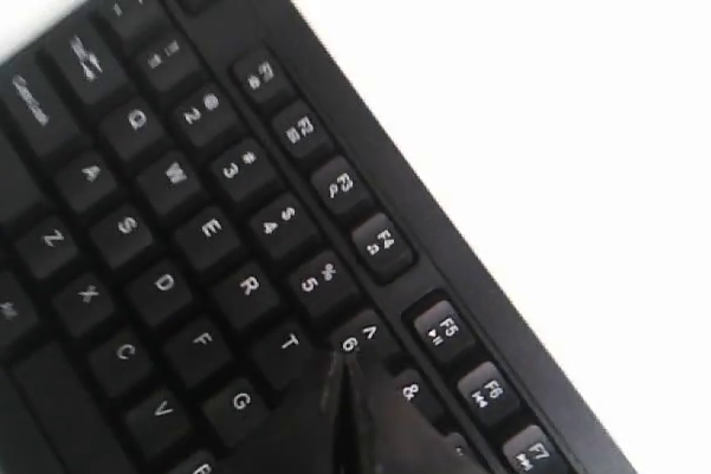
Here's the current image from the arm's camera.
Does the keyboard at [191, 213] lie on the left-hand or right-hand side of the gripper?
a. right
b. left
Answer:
b
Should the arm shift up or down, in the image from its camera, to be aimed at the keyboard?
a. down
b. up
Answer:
b
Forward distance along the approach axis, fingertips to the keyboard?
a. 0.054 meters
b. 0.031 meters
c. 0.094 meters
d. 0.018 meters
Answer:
a
